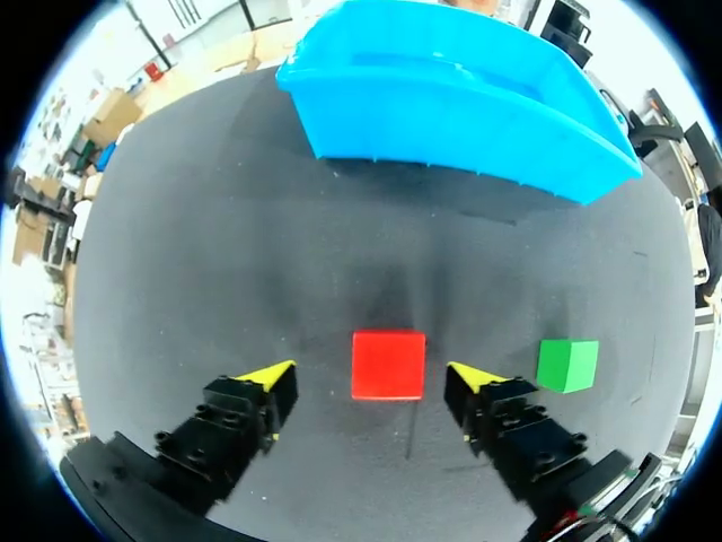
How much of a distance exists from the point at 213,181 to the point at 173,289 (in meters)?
0.09

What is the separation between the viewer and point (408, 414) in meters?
0.11

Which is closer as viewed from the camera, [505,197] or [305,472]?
[305,472]

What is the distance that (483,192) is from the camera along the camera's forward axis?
0.14 metres

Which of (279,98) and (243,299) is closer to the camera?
(243,299)

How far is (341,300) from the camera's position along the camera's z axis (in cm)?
12.6

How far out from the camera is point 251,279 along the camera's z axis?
129mm

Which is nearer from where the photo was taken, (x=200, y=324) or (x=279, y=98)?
(x=200, y=324)

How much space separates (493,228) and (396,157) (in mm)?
75

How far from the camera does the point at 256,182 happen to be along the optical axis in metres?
0.14

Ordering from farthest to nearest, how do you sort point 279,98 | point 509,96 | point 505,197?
point 279,98, point 505,197, point 509,96

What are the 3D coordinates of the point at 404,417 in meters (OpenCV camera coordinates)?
(0.018, 0.078, 0.114)

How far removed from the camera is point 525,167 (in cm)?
11.7

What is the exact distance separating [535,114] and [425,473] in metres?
0.21

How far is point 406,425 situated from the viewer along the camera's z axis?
0.372 ft

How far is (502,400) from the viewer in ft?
0.20

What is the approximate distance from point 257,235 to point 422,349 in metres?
0.11

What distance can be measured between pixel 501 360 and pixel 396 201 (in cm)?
11.3

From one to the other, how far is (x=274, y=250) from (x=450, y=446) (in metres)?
0.16

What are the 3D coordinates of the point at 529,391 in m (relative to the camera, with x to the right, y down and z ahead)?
(0.055, 0.040, 0.063)

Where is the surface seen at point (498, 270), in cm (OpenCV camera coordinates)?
(7.5, -0.4, 12.7)

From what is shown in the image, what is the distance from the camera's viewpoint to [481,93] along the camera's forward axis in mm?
71

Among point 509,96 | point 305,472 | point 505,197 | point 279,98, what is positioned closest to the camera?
point 509,96
